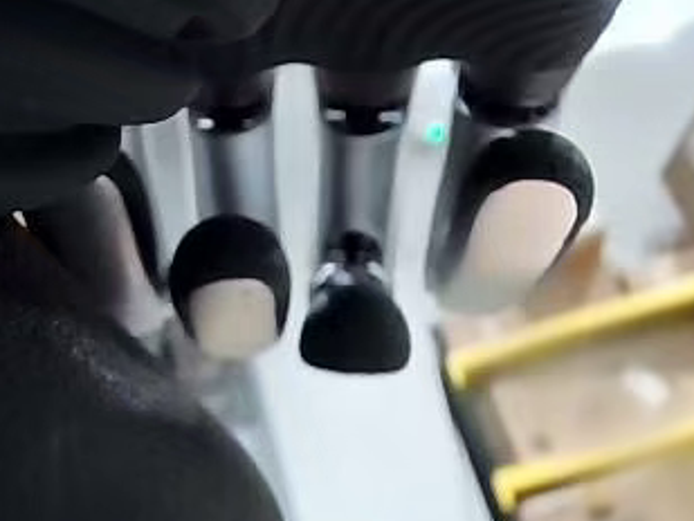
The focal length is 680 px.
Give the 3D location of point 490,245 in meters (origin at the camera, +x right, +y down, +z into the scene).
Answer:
(0.027, -0.002, 0.134)

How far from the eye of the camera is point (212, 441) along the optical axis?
0.074m

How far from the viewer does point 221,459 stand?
0.239 feet

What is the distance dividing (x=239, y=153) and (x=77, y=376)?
0.198 ft

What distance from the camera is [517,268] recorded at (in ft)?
0.472

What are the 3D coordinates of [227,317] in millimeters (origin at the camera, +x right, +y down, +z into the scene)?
(-21, 10, 119)

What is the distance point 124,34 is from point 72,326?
2.9 cm

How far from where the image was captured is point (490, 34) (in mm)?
80

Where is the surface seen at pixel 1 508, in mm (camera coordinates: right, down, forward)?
(-28, 20, 51)

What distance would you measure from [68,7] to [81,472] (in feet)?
0.127

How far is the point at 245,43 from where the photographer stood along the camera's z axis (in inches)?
3.02

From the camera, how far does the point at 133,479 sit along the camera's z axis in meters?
0.062

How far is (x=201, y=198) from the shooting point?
119mm

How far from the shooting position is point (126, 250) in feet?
0.313

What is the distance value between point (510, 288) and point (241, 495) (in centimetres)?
9.3

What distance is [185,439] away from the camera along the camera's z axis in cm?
6.9
